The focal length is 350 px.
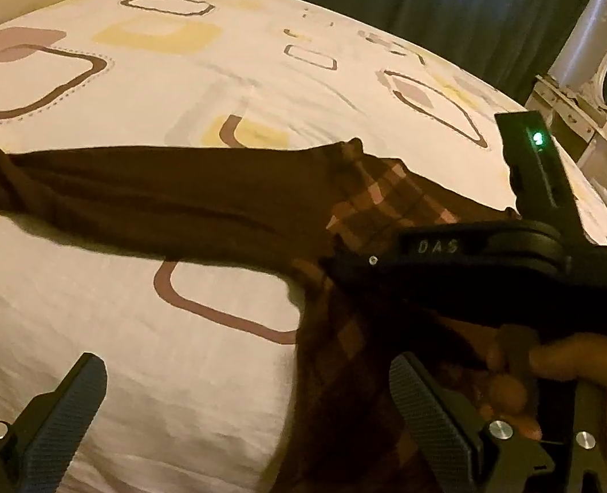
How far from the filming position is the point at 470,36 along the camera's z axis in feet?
7.63

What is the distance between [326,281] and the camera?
8.67 inches

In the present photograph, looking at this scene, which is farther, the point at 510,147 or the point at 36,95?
the point at 36,95

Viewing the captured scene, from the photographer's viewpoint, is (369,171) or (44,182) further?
(369,171)

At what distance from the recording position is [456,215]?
362 millimetres

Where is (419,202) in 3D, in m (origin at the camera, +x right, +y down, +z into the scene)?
(0.122, -0.046, 0.350)

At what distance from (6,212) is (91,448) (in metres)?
0.17

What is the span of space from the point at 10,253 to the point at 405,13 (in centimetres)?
305.9

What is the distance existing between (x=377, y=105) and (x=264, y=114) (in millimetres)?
233

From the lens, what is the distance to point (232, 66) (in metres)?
0.47

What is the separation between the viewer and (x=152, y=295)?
0.19 meters

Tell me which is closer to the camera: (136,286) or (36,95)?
(136,286)

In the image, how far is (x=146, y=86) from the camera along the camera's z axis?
359 mm

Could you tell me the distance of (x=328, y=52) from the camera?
2.264 ft

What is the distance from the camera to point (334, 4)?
233.9cm

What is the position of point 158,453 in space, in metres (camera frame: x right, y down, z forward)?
(-0.073, 0.110, 0.149)

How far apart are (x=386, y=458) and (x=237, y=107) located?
1.215ft
